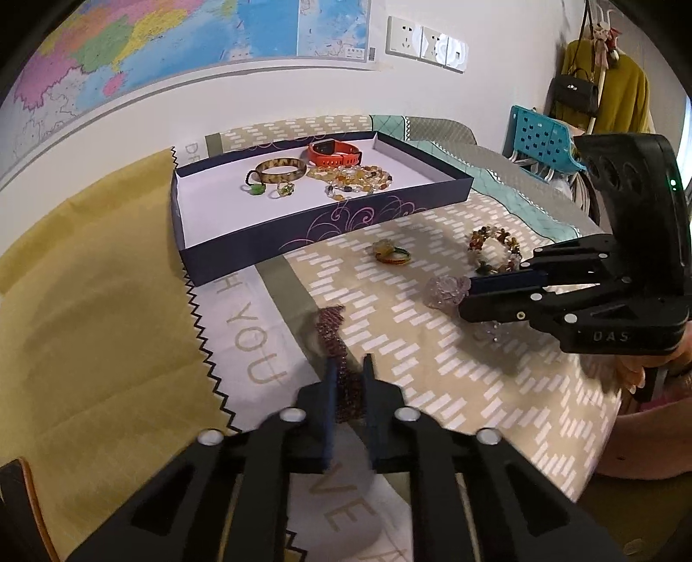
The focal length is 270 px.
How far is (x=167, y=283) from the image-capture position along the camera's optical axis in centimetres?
16.3

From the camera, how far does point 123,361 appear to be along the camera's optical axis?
4.68 inches

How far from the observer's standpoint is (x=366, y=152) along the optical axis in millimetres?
351

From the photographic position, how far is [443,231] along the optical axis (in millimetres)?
227

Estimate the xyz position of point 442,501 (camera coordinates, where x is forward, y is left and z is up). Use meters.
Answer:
(0.044, -0.022, -0.046)

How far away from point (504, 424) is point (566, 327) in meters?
0.06

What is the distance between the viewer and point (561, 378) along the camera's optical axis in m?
0.12

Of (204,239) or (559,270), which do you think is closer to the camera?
(559,270)

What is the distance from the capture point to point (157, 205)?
0.809 ft

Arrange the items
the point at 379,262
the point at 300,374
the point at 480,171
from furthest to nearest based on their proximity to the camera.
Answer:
the point at 480,171
the point at 379,262
the point at 300,374

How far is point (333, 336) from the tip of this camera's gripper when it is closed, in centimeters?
2.2

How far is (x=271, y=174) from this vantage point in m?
0.26

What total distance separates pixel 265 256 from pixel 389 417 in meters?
0.14

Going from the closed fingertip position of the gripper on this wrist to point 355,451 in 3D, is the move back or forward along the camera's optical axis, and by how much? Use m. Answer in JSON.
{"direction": "back", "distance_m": 0.025}

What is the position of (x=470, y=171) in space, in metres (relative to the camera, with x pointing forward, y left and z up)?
(0.347, -0.192, 0.198)

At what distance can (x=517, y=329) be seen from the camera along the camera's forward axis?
0.16 metres

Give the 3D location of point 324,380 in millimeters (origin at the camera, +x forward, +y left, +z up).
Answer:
(102, 9, -33)

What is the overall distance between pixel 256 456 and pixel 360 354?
0.09 metres

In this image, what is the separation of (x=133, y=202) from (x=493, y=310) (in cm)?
42.0

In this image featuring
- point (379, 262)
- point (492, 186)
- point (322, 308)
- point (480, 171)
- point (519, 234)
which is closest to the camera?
point (322, 308)

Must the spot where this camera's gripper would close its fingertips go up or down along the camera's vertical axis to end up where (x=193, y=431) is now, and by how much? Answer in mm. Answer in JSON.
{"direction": "down", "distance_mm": 30}

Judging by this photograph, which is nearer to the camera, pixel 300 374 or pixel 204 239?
pixel 300 374

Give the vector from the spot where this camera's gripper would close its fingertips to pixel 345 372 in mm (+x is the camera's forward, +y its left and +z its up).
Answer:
(0, 0, -2)

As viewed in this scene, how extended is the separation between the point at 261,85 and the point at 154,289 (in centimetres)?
34.1

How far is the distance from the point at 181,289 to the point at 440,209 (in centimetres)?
25.1

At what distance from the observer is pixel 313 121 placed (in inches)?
14.19

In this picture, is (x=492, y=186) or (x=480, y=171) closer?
(x=492, y=186)
